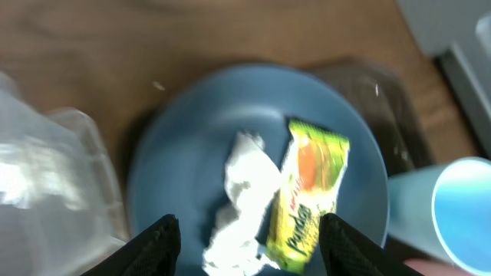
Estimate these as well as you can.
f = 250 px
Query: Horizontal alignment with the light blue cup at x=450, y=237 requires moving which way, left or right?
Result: The answer is right.
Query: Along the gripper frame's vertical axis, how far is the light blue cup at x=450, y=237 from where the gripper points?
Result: Target offset 8.3 cm down.
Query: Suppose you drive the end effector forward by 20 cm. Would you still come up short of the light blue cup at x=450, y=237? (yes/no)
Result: no
